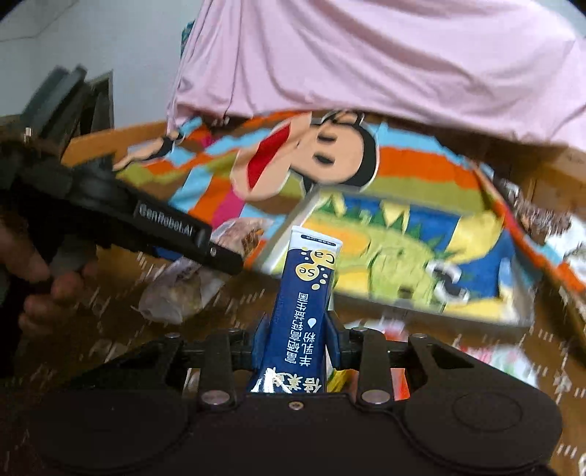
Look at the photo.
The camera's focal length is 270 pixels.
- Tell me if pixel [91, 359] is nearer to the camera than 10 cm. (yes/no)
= No
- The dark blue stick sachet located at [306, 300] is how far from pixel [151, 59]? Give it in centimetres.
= 138.7
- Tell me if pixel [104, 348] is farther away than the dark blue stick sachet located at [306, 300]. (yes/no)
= Yes
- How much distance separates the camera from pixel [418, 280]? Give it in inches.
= 13.4
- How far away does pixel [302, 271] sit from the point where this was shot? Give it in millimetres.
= 167
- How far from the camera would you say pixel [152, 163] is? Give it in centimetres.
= 54.6
